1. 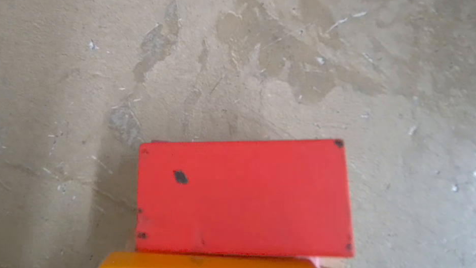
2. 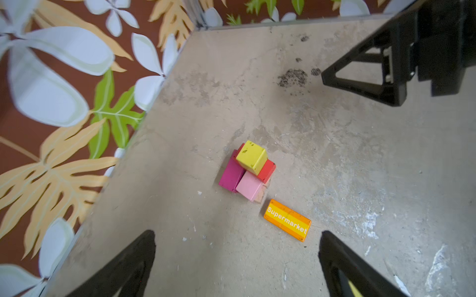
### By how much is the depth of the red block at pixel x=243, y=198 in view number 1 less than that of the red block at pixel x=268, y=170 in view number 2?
5.4 inches.

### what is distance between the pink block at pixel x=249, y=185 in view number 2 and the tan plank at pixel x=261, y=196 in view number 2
1.1 inches.

